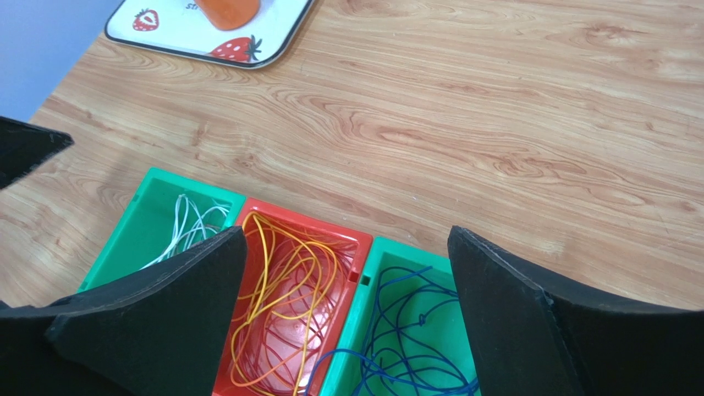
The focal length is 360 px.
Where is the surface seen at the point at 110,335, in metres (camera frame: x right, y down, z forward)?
(-0.045, 0.026, 0.066)

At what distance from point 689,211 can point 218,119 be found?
0.506 m

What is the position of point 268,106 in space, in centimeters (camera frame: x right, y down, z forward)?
(-10.2, -11.5, 45.5)

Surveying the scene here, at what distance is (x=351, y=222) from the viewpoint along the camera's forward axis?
36.8 cm

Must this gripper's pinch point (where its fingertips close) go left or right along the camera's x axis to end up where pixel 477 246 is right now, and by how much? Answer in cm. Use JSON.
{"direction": "right", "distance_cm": 4.4}

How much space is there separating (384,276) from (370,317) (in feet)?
0.113

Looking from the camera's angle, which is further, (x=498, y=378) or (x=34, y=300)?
(x=34, y=300)

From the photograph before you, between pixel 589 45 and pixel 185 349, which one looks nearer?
pixel 185 349

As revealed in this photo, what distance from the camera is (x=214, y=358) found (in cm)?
11.6

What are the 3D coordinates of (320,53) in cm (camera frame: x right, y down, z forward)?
(-3.5, -19.1, 47.1)

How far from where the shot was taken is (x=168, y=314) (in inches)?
3.42

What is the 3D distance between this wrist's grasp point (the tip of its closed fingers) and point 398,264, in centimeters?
13.2

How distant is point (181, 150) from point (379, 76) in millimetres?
271

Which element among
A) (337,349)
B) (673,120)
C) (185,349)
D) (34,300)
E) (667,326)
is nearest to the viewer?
(667,326)

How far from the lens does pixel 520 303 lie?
8.7 centimetres

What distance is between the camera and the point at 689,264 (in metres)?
0.287

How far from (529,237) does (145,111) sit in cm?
51.7

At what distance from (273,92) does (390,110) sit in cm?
16.0

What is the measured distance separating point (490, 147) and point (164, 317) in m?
0.349

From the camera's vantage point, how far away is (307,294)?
1.123ft

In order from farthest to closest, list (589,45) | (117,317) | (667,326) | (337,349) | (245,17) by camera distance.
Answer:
(245,17) > (589,45) > (337,349) > (117,317) > (667,326)

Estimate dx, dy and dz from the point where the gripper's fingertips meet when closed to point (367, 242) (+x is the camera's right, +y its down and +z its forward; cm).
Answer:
(1.6, 1.8, 12.4)

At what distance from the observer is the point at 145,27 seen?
0.581 m

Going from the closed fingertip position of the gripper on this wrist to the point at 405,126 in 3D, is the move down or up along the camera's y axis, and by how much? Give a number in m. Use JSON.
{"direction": "up", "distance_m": 0.096}

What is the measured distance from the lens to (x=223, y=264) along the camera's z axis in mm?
124

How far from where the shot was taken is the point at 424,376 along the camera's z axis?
295 mm

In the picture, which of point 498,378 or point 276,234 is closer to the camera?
point 498,378
